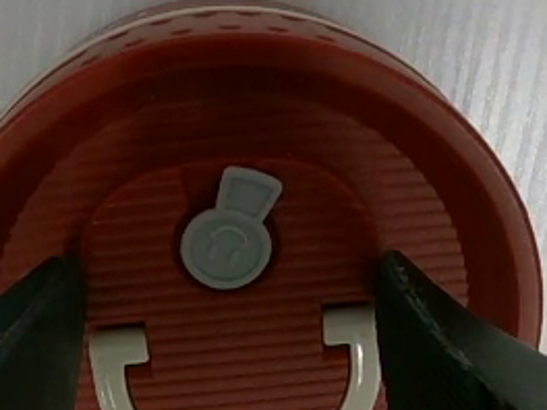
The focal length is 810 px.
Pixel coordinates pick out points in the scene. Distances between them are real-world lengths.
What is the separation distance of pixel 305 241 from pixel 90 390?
0.051 meters

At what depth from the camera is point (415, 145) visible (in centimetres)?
14.3

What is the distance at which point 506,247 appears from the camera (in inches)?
5.94

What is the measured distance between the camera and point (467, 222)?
149 mm

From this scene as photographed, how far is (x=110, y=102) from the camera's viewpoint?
13.4cm

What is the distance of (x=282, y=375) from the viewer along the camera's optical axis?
15.4 centimetres

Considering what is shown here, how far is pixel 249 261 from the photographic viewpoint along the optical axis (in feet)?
0.476

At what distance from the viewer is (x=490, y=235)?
0.492 ft

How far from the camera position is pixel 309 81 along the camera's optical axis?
0.448 ft

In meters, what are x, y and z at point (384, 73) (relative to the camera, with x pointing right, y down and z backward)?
(0.019, -0.022, -0.137)

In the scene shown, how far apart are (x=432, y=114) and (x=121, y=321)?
0.066 meters

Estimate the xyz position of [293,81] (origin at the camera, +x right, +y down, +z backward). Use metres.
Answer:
(0.003, -0.021, -0.136)

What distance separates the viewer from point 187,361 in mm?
151

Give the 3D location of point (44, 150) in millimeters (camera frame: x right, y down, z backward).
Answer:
(-39, -9, -135)

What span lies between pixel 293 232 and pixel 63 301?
42 millimetres
